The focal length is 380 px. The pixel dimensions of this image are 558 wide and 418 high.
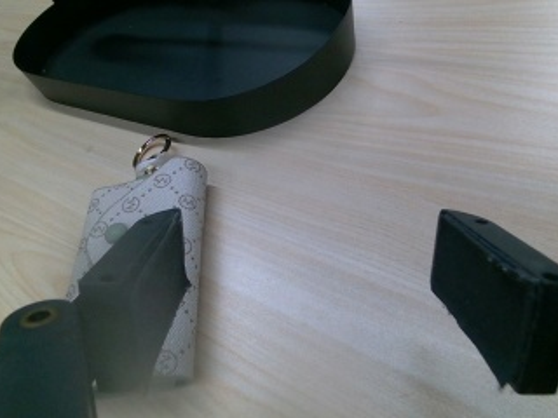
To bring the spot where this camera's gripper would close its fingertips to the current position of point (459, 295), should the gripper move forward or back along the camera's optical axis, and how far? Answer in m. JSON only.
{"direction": "back", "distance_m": 0.025}

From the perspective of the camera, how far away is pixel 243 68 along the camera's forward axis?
0.862ft

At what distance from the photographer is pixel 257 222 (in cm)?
18.9

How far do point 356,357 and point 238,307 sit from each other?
54 mm

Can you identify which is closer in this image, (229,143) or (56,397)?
(56,397)

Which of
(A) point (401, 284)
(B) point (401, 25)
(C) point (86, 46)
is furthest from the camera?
(C) point (86, 46)

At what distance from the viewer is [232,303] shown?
167 millimetres

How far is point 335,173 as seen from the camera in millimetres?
194

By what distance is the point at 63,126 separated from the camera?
0.281m

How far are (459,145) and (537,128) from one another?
36 mm

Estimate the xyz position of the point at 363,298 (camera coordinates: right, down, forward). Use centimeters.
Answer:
(3.4, 3.7, 15.5)

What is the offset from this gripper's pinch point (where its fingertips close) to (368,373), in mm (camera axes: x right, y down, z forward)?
(25, 54, 26)

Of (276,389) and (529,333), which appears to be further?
(276,389)

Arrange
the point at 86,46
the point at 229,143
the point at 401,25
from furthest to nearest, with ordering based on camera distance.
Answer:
the point at 86,46
the point at 401,25
the point at 229,143

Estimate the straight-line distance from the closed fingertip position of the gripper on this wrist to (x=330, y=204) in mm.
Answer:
74

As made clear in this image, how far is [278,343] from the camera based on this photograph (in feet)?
0.500

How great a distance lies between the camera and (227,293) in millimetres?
170

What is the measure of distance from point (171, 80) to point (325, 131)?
0.435 ft

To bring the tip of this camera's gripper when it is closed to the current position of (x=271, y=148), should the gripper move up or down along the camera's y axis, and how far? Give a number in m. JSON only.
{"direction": "up", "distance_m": 0.040}

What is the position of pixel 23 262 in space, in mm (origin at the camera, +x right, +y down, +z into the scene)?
(-145, 30, 211)

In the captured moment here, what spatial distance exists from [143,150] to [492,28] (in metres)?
0.226

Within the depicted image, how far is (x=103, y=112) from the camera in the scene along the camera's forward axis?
0.894 feet

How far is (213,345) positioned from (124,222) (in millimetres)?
69

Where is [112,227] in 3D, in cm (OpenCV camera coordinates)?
(-7.5, 0.8, 16.9)

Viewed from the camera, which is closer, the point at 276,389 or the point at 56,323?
the point at 56,323

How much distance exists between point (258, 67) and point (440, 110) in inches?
4.86

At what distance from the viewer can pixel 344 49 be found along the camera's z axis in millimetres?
226
